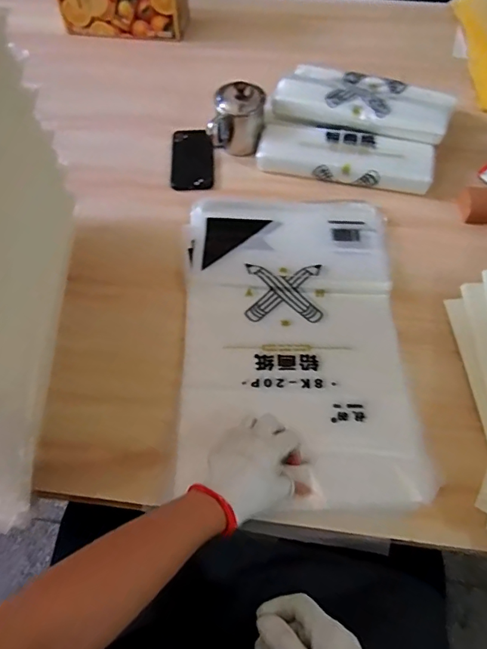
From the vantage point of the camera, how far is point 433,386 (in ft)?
2.009

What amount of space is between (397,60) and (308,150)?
1.142 feet

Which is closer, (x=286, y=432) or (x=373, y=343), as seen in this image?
(x=286, y=432)

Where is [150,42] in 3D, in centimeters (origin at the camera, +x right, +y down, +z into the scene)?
(-19.7, -59.9, 98.9)

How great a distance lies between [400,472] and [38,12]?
1078mm

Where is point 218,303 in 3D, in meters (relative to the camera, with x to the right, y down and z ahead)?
(-0.036, -0.030, 0.670)

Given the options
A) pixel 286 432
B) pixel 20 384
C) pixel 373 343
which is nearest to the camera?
pixel 20 384

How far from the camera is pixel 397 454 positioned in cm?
56.6

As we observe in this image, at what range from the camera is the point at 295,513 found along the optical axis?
0.532 m

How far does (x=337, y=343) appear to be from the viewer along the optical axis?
0.639 metres

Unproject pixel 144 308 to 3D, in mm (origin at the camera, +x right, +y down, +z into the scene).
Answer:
(-141, -23, 659)

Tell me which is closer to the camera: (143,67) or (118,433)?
(118,433)

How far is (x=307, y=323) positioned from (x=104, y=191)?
1.218ft

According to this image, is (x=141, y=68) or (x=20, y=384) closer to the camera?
(x=20, y=384)

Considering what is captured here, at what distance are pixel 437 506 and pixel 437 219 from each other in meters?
0.440

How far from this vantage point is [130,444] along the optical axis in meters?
0.572

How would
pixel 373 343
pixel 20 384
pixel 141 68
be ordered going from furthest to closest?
pixel 141 68 → pixel 373 343 → pixel 20 384

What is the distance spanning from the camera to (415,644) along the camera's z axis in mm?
526

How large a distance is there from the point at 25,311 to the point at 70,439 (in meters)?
0.165

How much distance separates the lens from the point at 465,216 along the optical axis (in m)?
0.741

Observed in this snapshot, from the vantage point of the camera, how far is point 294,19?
1025mm

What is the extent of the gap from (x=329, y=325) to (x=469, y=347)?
0.610 feet

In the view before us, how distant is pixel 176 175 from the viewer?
2.611 feet
